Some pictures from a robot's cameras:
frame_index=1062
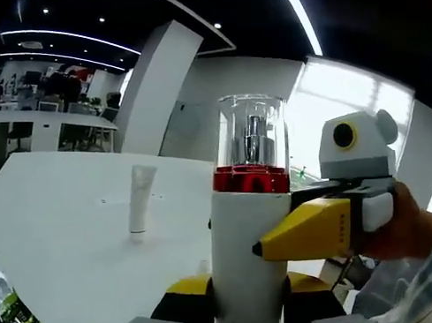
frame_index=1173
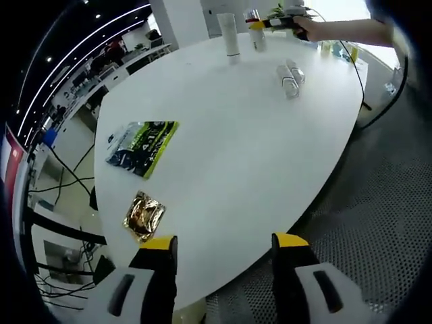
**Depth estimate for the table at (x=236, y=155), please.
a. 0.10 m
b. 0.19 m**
b

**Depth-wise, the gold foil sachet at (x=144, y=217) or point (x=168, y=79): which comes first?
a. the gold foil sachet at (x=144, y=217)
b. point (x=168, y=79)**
a

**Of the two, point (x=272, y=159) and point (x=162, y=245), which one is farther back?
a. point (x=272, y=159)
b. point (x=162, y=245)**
a

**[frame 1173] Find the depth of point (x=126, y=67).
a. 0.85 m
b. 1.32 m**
b

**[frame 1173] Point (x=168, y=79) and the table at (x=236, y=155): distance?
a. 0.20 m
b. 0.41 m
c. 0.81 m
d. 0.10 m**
b

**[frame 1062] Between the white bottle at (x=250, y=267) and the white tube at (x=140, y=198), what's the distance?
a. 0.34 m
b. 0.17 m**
a

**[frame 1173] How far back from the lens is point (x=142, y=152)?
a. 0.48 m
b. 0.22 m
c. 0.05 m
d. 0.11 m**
b

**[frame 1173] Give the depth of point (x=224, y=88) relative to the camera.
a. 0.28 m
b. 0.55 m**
a

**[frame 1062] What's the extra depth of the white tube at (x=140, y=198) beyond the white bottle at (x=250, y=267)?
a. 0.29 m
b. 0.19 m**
a

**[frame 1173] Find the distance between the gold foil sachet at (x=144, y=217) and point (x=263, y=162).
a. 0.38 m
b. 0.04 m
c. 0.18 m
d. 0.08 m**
c

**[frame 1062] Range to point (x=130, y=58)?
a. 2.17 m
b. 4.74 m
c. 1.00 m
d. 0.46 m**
b

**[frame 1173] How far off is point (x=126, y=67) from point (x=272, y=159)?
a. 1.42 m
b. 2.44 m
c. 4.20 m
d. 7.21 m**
b

